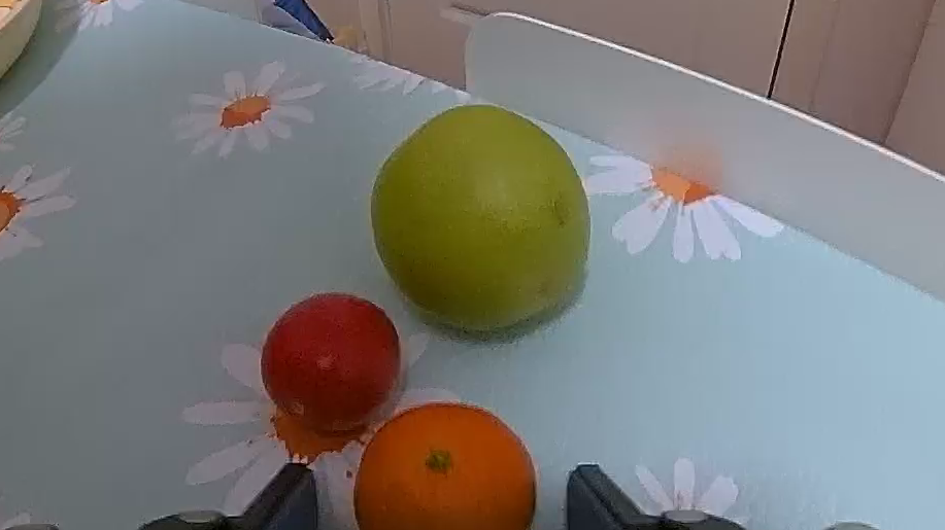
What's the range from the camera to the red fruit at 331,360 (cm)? 16.6 centimetres.
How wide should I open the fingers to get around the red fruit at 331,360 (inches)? 1.2 inches.
